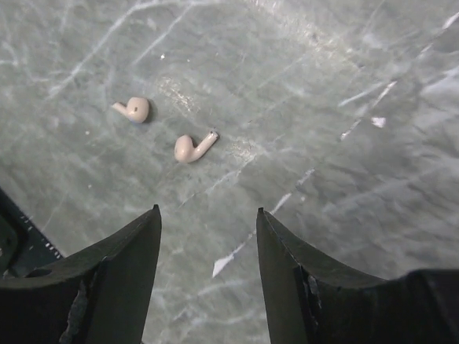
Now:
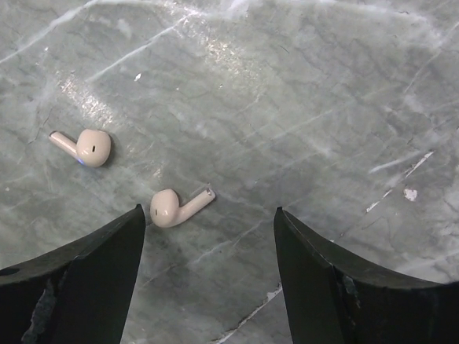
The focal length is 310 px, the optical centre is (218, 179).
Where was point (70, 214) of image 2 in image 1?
[129, 159]
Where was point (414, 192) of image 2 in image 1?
[382, 119]
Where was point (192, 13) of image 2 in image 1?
[193, 3]
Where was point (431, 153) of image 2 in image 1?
[394, 83]
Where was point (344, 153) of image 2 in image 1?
[315, 92]
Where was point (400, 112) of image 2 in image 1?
[360, 51]
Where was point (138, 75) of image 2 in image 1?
[162, 55]
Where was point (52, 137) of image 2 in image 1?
[113, 106]
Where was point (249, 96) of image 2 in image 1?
[237, 57]
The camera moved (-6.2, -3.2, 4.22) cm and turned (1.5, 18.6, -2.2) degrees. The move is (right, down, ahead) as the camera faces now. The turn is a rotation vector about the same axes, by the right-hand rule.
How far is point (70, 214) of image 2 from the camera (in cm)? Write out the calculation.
Same point in image 1: (129, 159)
Lens distortion: small
Corrected for the turn = (129, 159) rotated by (-1.5, -18.6, 2.2) degrees = (5, 158)
Disparity in x = 5 − 70 = -65 px
Pixels from centre = 5 − 218 = -213 px
Depth = (focal length × move right − pixels from centre × move ahead) / disparity = (310 × (-6.2) − (-213) × 4.22) / (-65) = (-1922 − (-898.86)) / (-65) = -1023.14 / (-65) = 15.7 cm
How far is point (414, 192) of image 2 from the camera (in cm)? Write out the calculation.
Same point in image 1: (382, 119)
Lens distortion: small
Corrected for the turn = (382, 119) rotated by (-1.5, -18.6, 2.2) degrees = (270, 137)
Disparity in x = 270 − 414 = -144 px
Pixels from centre = 270 − 218 = 52 px
Depth = (focal length × move right − pixels from centre × move ahead) / disparity = (310 × (-6.2) − 52 × 4.22) / (-144) = (-1922 − 219.44) / (-144) = -2141.44 / (-144) = 14.9 cm
